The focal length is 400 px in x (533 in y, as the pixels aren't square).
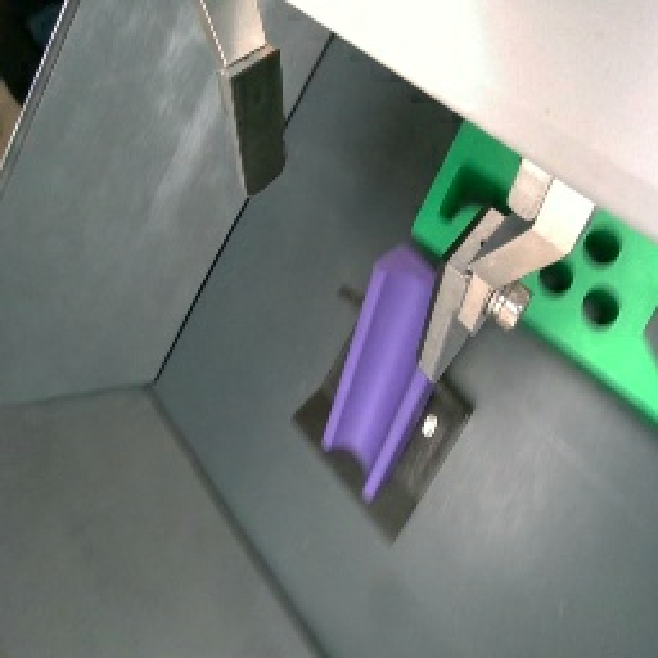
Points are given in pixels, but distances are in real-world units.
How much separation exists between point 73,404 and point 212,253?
21.1 centimetres

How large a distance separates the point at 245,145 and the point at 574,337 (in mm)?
244

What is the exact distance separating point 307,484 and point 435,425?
0.136m

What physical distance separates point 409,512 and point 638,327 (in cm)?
19.5

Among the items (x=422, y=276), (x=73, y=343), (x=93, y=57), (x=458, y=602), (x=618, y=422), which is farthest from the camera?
(x=73, y=343)

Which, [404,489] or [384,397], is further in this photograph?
[404,489]

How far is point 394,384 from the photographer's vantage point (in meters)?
0.299

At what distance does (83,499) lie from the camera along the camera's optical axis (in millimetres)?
413

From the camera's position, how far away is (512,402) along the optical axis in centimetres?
33.0

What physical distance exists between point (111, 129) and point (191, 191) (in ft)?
0.286

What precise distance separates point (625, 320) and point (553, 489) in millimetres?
113

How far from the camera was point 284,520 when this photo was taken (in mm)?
405

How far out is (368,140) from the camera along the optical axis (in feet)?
1.304

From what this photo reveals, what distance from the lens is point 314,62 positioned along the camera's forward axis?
1.380 feet

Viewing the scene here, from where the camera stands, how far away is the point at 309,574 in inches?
15.34

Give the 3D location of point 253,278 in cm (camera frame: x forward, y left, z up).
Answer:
(44.0, 7.5, 4.1)

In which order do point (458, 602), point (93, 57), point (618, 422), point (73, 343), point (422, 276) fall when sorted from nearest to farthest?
point (422, 276) < point (618, 422) < point (458, 602) < point (93, 57) < point (73, 343)

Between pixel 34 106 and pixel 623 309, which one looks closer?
pixel 623 309

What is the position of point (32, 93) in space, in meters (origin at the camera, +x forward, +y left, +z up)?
(0.383, 0.279, 0.170)

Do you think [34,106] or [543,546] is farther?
[34,106]

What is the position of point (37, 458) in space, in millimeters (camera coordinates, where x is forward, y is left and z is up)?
(427, 306, -105)

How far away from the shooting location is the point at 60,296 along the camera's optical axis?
1.427 ft

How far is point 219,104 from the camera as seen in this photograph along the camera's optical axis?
41.3 cm
